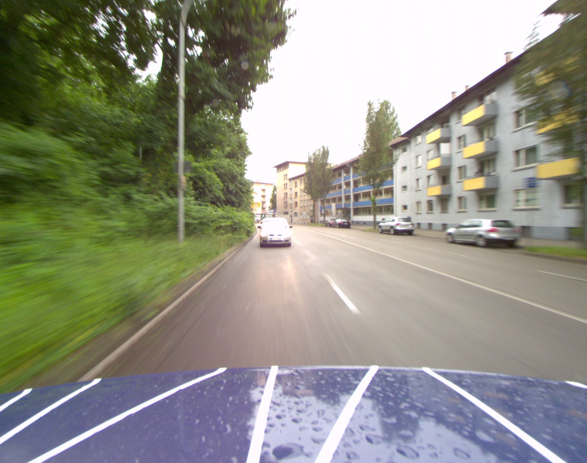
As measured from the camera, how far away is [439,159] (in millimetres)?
28936

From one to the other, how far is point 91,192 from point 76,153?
11.4ft

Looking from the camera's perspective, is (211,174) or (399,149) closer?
(211,174)

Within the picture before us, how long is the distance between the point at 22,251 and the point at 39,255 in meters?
0.37

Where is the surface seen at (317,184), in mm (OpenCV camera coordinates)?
(4480, -9020, 56235)

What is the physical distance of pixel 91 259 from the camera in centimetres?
551

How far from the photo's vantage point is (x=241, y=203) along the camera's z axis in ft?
80.1

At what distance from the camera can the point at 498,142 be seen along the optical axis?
22.6 metres

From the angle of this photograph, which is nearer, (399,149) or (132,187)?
(132,187)

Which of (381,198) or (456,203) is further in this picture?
(381,198)

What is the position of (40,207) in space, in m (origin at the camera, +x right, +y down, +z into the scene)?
(-6.14, -0.58, 6.76)

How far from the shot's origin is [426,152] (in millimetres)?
33310

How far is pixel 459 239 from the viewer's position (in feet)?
57.8

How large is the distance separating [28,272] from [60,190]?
3.81 meters

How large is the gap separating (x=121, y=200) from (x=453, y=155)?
28.4m

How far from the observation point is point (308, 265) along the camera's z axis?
1112cm

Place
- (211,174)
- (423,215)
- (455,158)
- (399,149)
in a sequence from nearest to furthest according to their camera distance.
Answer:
(211,174) → (455,158) → (423,215) → (399,149)

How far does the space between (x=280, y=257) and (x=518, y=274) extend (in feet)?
27.3

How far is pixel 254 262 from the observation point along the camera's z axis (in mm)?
11126

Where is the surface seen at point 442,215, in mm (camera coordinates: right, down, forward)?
(14831, -1711, 30598)

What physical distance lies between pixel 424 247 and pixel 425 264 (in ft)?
23.5

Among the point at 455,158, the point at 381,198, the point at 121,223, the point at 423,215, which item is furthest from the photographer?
the point at 381,198

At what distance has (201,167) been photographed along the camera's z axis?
18.8 meters
